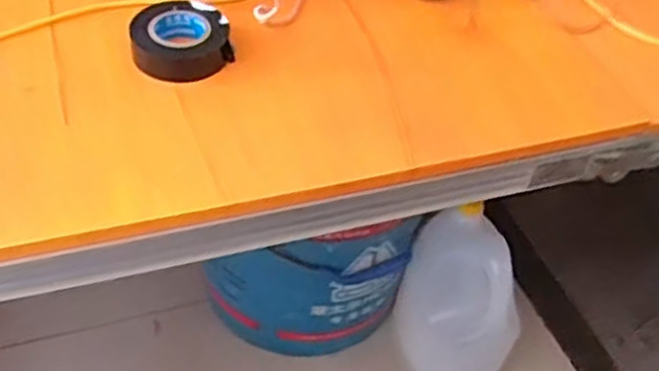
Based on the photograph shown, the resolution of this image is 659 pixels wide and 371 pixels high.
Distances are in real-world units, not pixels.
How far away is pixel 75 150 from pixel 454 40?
0.826 ft

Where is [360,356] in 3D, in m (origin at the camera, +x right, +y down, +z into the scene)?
(0.039, 0.219, 0.946)

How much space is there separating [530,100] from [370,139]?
10.5 centimetres

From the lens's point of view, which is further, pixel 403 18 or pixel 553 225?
pixel 553 225

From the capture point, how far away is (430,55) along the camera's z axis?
0.485 m

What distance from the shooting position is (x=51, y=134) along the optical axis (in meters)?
0.404

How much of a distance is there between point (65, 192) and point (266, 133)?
0.118 meters

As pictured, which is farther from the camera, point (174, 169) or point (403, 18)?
point (403, 18)

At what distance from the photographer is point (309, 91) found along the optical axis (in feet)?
1.497

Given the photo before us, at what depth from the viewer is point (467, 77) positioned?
1.562ft

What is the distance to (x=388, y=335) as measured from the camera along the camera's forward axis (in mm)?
960

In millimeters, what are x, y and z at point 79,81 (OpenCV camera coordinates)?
(-149, -62, 434)

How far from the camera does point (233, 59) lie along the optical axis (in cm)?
46.1

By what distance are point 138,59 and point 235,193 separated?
0.392 ft

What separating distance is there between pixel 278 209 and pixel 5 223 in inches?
5.56

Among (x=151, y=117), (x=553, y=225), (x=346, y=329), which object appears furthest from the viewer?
(x=553, y=225)

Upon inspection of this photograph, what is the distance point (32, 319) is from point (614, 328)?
2.595 feet

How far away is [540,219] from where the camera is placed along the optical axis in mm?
1111

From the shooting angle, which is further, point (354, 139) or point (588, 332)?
point (588, 332)

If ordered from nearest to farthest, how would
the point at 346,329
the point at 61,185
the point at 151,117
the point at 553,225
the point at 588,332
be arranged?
1. the point at 61,185
2. the point at 151,117
3. the point at 346,329
4. the point at 588,332
5. the point at 553,225

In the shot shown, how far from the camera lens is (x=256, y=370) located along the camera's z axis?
35.93 inches

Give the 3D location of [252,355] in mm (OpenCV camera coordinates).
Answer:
(-97, 215, 918)

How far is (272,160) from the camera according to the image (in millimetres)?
413
